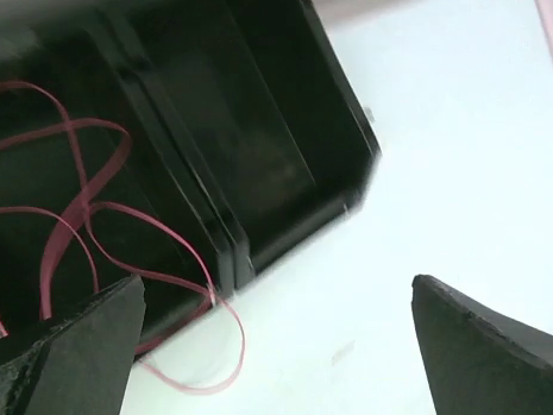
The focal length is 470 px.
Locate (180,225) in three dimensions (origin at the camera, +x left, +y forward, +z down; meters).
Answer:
(0.057, 0.274, 0.011)

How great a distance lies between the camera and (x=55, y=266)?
283mm

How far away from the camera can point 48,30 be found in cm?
21.9

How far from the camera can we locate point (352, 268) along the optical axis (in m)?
0.384

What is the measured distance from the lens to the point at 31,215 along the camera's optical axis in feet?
0.914

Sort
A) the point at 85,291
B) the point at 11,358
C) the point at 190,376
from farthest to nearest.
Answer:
the point at 190,376 → the point at 85,291 → the point at 11,358

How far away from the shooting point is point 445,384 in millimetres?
116

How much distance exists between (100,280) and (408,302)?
0.854ft

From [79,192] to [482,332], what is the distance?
25.9 cm

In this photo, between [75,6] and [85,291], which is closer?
[75,6]

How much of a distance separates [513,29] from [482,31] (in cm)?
4.8

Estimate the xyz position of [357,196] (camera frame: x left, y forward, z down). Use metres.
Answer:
(-0.059, 0.340, -0.007)

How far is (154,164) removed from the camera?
256 mm

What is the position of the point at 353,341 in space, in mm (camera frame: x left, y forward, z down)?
(-64, 382, 112)

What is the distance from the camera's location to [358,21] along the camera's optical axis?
397 millimetres

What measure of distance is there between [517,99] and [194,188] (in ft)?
1.299

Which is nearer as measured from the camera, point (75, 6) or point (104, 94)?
point (75, 6)

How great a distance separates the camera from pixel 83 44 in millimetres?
230

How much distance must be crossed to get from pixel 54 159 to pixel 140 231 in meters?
0.068

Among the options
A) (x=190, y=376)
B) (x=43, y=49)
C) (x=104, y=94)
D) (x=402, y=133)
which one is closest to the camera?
(x=43, y=49)

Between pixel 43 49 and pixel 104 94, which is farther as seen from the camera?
pixel 104 94

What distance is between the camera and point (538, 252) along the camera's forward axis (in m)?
0.494

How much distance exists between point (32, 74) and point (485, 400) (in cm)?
24.8
